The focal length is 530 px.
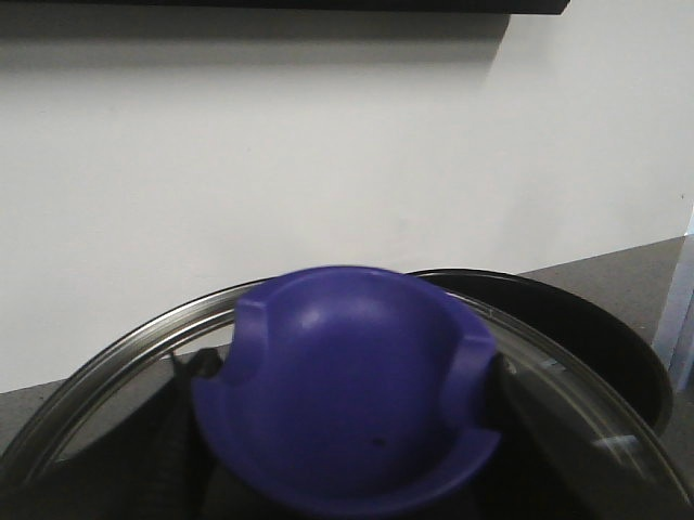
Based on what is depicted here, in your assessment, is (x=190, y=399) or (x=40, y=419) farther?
(x=40, y=419)

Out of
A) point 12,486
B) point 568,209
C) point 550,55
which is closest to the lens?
point 12,486

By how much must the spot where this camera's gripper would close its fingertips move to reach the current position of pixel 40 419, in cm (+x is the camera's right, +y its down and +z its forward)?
(-8.9, 2.0, 4.1)

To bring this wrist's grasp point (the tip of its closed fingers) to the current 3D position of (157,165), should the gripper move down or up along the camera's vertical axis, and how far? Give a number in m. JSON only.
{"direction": "up", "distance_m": 0.092}

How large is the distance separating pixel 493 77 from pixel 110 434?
1.738 feet

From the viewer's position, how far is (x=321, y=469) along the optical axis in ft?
0.32

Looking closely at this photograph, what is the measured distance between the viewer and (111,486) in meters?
0.08

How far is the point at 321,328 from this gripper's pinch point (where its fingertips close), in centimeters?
1.4

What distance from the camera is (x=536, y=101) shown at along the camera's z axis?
22.42 inches

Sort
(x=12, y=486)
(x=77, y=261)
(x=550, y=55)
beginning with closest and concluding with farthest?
(x=12, y=486)
(x=77, y=261)
(x=550, y=55)

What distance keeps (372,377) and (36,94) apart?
37.1cm

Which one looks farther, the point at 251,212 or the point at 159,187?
the point at 251,212

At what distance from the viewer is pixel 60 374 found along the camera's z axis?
46.8 centimetres

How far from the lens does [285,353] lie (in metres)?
0.11

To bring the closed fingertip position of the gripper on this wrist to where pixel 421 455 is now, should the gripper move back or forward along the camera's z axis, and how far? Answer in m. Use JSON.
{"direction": "back", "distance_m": 0.017}

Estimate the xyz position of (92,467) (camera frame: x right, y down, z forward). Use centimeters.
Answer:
(-3.4, 3.1, 7.3)

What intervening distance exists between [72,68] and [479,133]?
37.4 cm

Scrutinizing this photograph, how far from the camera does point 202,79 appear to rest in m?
0.42

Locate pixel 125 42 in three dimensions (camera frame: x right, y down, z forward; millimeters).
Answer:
(-161, -142, 390)

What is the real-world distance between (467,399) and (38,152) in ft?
1.29

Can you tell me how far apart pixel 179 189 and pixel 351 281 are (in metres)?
0.36

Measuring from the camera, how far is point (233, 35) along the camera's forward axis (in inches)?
16.57

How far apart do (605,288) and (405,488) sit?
2.034ft

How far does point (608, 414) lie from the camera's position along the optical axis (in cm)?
16.2

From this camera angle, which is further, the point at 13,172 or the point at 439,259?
the point at 439,259

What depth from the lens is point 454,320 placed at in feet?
0.37

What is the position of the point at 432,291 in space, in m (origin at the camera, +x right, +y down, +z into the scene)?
(0.019, 0.012, 0.121)
